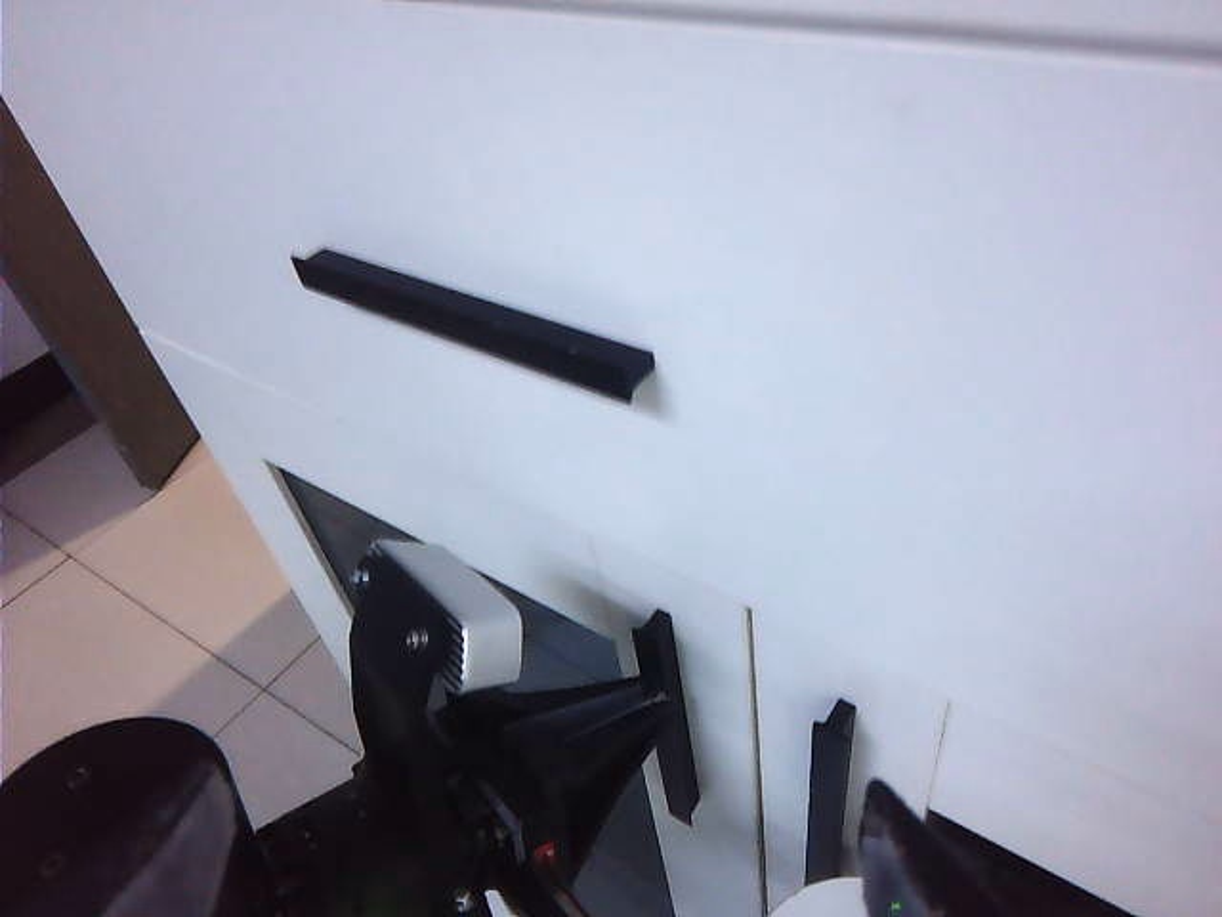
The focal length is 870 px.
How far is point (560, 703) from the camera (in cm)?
32.6
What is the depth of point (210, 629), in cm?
138.0
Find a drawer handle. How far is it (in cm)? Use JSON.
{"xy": [478, 325], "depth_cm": 26.8}
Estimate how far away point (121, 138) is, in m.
0.347
